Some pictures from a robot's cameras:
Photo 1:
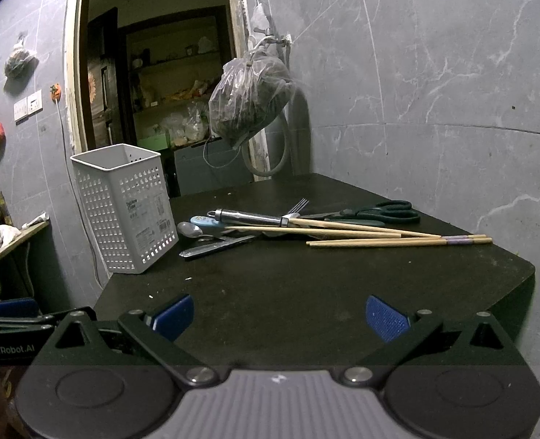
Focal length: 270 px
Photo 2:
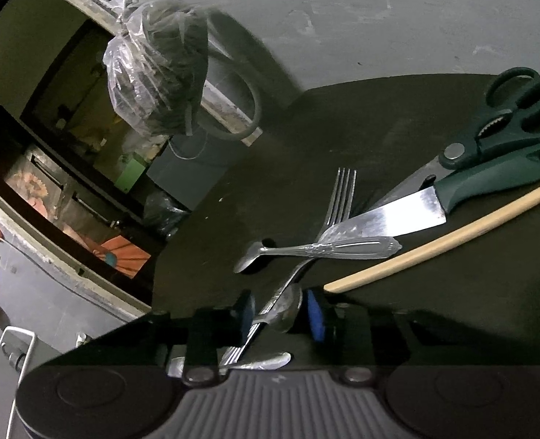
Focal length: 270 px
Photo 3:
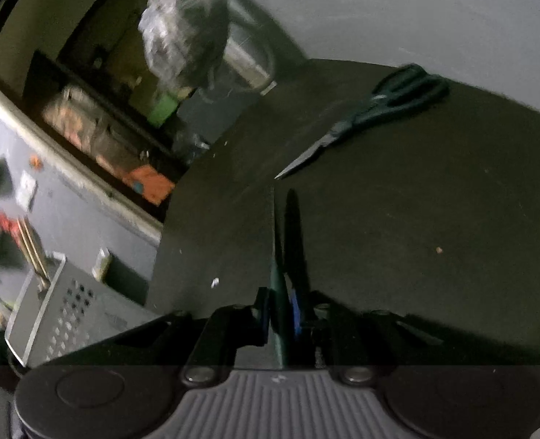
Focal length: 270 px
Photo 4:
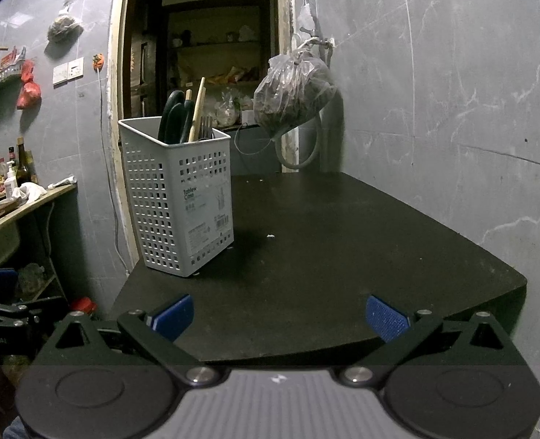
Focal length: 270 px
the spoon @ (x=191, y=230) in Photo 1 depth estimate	40.7 centimeters
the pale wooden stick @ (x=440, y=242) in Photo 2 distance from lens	11.8 centimeters
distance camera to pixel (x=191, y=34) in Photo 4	190.7 centimeters
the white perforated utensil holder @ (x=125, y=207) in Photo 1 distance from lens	30.3 centimeters
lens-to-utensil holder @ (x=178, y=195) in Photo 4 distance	26.2 centimeters
